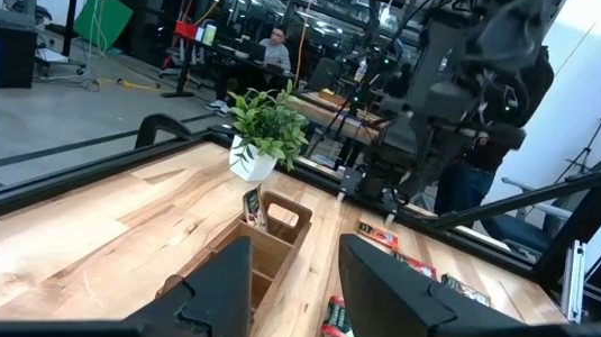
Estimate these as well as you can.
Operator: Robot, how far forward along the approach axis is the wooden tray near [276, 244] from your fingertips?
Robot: 25.9 centimeters more.
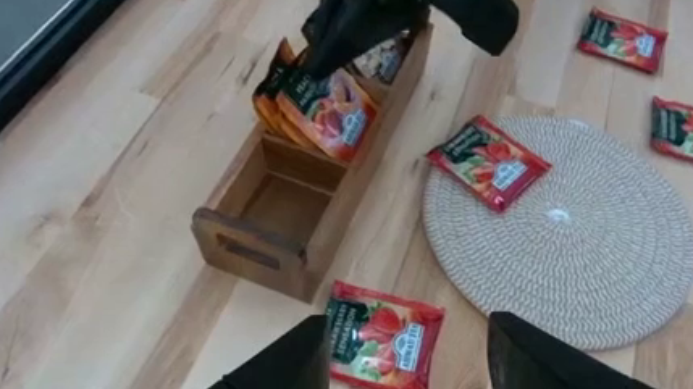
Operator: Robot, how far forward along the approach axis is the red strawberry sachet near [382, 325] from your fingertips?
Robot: 20.3 centimeters more.
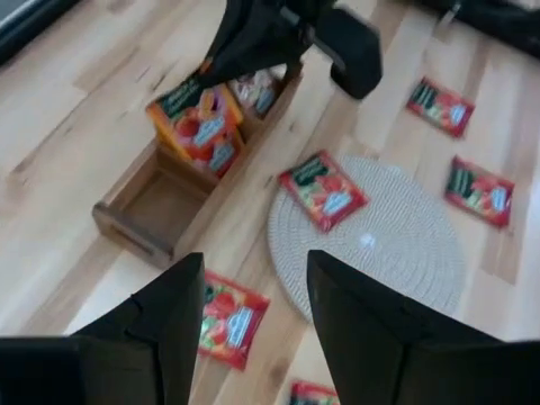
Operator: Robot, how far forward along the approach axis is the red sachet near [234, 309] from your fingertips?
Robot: 16.7 centimeters more.
